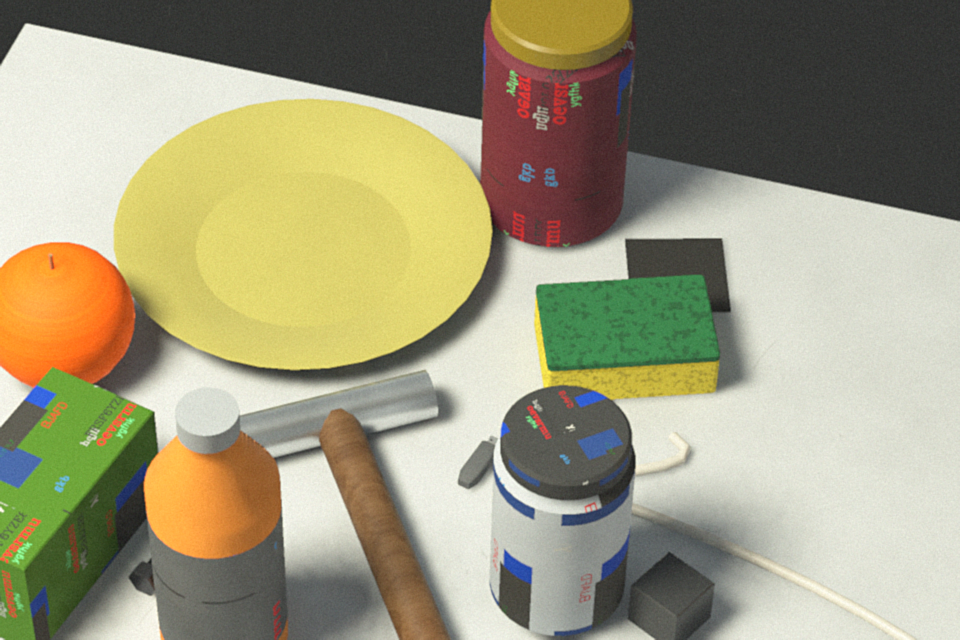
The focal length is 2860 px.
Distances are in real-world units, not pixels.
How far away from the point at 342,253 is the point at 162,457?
30.5 centimetres

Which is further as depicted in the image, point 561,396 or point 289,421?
point 289,421

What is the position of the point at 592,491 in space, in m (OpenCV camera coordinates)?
(0.054, 0.083, 1.380)

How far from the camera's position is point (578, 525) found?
139.2 centimetres

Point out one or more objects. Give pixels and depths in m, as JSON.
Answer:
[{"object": "hammer", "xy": [365, 481], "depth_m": 1.498}, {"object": "plug", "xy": [477, 463], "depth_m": 1.531}]

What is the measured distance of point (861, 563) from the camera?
1.50 m

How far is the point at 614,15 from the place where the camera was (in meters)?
1.56

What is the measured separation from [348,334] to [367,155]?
0.468ft

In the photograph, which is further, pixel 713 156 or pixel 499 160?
pixel 713 156

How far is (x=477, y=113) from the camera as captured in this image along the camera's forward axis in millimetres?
2909

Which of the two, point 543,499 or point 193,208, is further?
point 193,208

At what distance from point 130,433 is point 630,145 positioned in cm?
148.1

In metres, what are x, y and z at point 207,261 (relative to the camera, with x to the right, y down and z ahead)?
(-0.156, -0.033, 1.633)

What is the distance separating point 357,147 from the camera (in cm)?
168.9

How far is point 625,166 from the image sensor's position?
164.1 centimetres

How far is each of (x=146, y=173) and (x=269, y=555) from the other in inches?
13.81

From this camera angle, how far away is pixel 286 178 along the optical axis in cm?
168.0

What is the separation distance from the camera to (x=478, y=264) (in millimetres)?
1614
